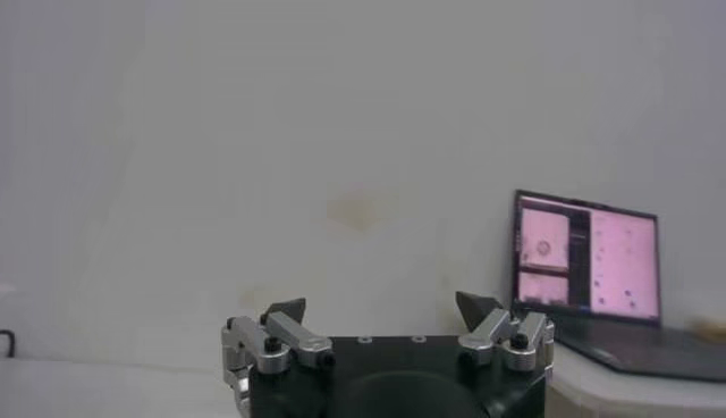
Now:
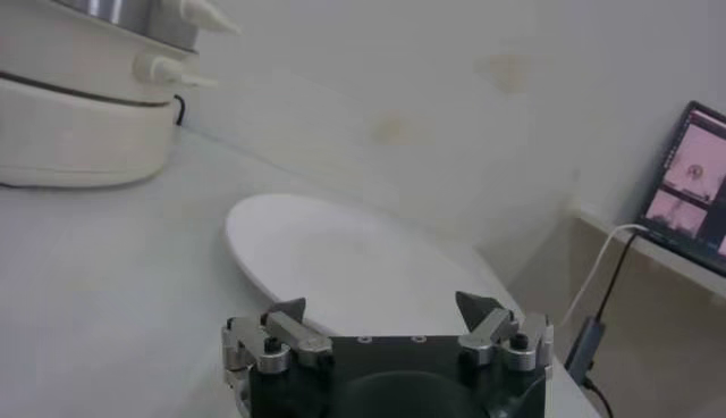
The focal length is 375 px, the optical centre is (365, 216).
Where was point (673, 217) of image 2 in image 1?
[542, 293]
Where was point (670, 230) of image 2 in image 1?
[545, 305]
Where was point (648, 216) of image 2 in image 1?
[521, 299]
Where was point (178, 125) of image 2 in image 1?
[11, 355]
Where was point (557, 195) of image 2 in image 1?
[437, 304]
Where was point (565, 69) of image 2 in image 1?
[402, 192]
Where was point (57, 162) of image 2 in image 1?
out of view
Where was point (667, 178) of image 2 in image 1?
[523, 260]
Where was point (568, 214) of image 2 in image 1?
[453, 317]
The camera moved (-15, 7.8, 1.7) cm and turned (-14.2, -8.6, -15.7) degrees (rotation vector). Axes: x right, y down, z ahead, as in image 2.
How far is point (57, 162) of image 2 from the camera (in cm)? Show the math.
Match in image 1: out of view, so can't triangulate
Depth by eye: about 30.5 cm
